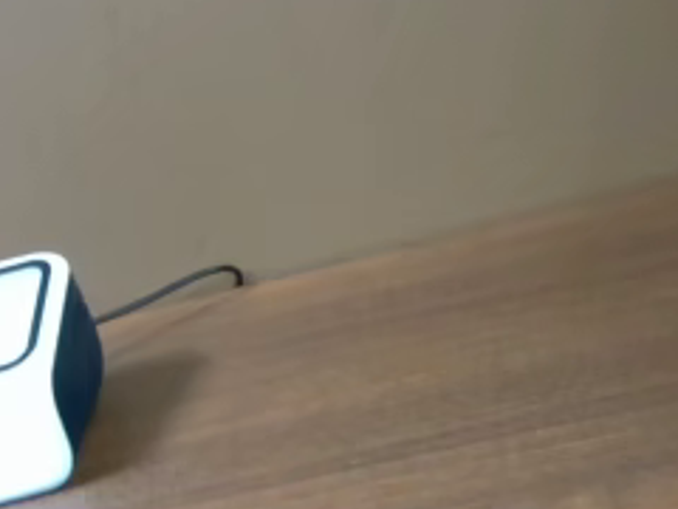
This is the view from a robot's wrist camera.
| pixel 108,12 depth estimate | 57.2 cm |
| estimated 3D distance, pixel 399,55 to pixel 648,38 | 16.1 cm |
| pixel 233,111 z distance from camera | 59.8 cm |
| est. distance pixel 170,173 to pixel 108,12 | 10.8 cm |
| pixel 648,38 depth | 57.2 cm |
